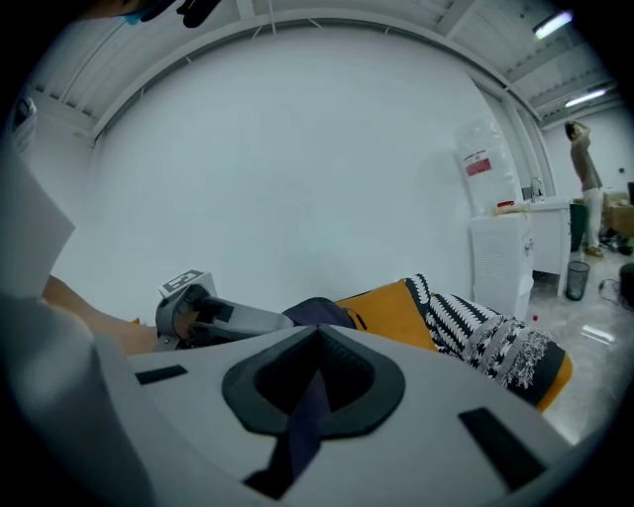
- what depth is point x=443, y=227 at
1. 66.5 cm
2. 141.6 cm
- 1
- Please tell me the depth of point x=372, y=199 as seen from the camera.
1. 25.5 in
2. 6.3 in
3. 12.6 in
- 1
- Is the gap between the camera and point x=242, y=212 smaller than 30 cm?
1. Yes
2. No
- 2
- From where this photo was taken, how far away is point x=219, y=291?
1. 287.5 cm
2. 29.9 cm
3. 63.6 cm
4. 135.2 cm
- 3
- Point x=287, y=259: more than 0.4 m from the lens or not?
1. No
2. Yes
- 2
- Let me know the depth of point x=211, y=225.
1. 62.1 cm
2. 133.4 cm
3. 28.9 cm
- 1
